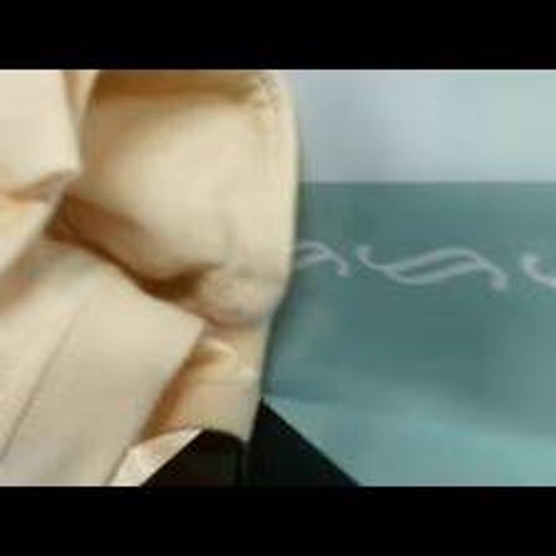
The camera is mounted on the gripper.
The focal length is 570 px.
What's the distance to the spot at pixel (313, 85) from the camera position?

12.3 centimetres

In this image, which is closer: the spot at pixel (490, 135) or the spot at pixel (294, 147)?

The spot at pixel (490, 135)

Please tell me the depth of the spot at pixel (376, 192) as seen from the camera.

13.0 centimetres

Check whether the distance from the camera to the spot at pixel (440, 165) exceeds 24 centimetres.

No

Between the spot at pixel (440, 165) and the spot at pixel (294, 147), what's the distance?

3.3 centimetres

